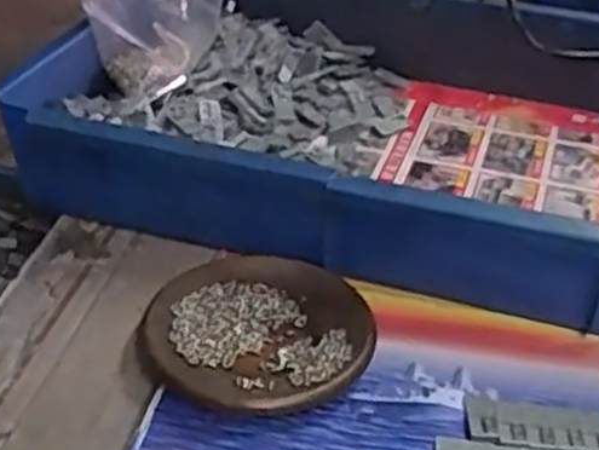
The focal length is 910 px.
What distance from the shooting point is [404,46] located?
0.721 m

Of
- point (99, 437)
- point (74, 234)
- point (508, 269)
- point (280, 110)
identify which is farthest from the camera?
point (280, 110)

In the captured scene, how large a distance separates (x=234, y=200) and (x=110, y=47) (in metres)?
0.202

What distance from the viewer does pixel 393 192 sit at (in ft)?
1.486

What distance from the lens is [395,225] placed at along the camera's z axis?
0.465 m

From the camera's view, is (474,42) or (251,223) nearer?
(251,223)

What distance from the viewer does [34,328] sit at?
48.2 cm

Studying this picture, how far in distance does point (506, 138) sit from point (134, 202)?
0.280 m

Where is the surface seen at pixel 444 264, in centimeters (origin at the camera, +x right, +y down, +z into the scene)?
(7.7, 2.1, 47.8)

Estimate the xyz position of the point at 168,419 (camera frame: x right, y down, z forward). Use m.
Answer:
(-0.061, 0.091, 0.426)

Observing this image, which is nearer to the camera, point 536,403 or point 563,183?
point 536,403

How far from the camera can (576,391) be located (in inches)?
17.55

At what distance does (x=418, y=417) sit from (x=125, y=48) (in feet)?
1.114

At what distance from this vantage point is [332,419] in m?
0.432

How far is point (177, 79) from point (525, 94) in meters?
0.269

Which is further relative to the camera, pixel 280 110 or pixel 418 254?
pixel 280 110

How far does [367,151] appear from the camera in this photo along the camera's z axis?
639 millimetres

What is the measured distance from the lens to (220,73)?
2.151ft

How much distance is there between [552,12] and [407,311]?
29.8 cm

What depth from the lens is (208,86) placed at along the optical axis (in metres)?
0.639

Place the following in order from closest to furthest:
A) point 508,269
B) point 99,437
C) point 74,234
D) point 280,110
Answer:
point 99,437
point 508,269
point 74,234
point 280,110

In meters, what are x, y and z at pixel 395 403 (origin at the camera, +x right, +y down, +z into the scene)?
(0.047, 0.088, 0.442)

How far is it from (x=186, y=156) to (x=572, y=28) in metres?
0.326
